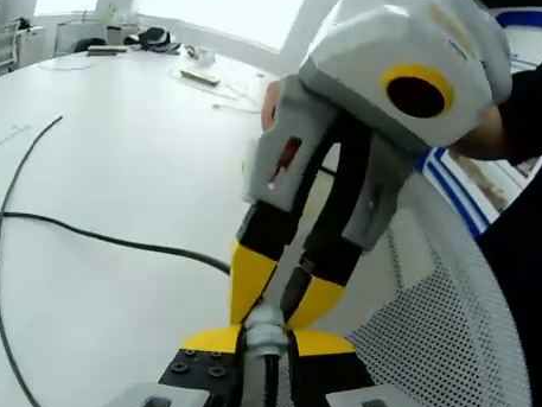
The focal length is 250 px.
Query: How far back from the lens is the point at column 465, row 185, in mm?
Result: 1300 millimetres, roughly.
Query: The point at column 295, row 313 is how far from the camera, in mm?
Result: Approximately 117 millimetres.
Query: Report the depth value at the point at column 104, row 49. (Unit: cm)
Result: It's 87.8 centimetres away.
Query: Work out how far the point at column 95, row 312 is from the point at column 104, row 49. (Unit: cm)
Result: It's about 130.3 centimetres.
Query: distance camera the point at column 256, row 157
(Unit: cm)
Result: 11.1 centimetres.
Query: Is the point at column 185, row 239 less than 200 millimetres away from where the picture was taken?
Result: No
